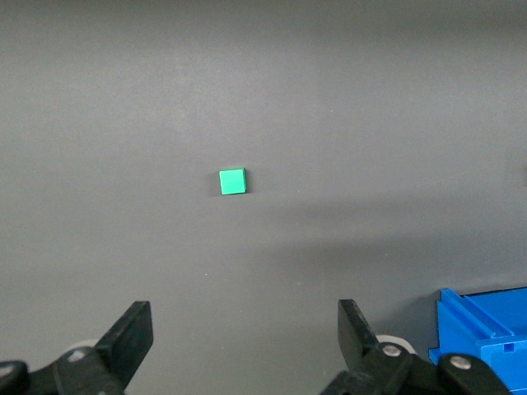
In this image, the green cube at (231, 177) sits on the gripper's left.
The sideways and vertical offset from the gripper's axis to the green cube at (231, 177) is 0.044 m to the left and 0.070 m up.
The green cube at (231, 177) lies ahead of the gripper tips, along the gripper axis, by 0.342 m.
